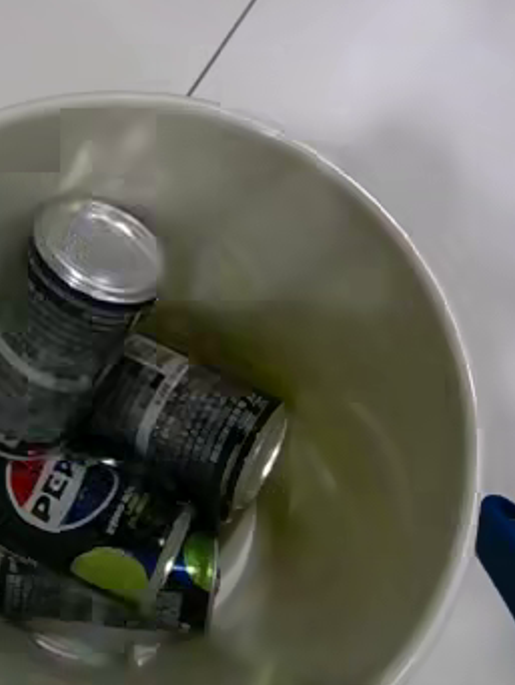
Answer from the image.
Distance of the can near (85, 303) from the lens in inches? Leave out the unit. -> 11.4
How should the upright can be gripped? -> Gently around its sides, without crushing
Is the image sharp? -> No, it looks soft and smeary, with blocky compression marks.
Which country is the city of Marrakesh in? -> Marrakesh is in Morocco.
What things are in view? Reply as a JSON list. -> ["drink cans", "round bin", "pale tiled floor", "dark blue object at the right edge"]
